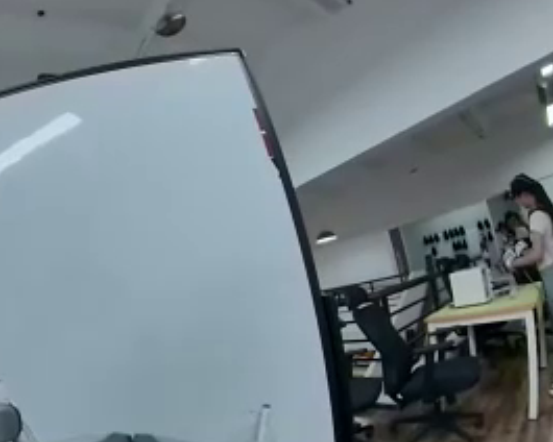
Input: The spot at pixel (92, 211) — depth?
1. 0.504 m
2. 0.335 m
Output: 1. 0.504 m
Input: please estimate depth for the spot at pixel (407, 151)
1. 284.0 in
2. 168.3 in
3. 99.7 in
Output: 2. 168.3 in
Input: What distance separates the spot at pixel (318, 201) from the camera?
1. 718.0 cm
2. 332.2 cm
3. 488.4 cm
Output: 3. 488.4 cm
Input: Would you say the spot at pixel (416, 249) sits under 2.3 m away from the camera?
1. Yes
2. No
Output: 2. No
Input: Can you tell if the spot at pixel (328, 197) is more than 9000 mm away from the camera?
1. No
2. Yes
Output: 1. No
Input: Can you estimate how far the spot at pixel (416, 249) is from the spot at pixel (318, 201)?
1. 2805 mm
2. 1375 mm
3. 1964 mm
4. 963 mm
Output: 3. 1964 mm
